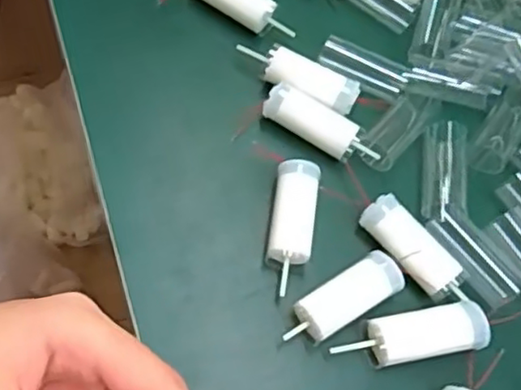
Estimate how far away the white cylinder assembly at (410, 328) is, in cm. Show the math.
Endpoints: (329, 352), (489, 322)
Physical size ~ 7.2 cm
Apparent size = sqrt((489 - 329)**2 + (352 - 322)**2) = 163 px
Focal length ~ 640 px
Distance from the camera = focal length * physical size / apparent size = 640 * 7.2 / 163 = 28.3 cm
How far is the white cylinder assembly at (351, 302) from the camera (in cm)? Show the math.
Endpoints: (282, 339), (397, 264)
Physical size ~ 6.2 cm
Apparent size = sqrt((397 - 282)**2 + (339 - 264)**2) = 137 px
Distance from the camera = focal length * physical size / apparent size = 640 * 6.2 / 137 = 29.0 cm
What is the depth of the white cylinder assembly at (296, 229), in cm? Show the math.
Endpoints: (300, 159), (282, 298)
Physical size ~ 6.7 cm
Apparent size = sqrt((300 - 282)**2 + (298 - 159)**2) = 140 px
Distance from the camera = focal length * physical size / apparent size = 640 * 6.7 / 140 = 30.6 cm
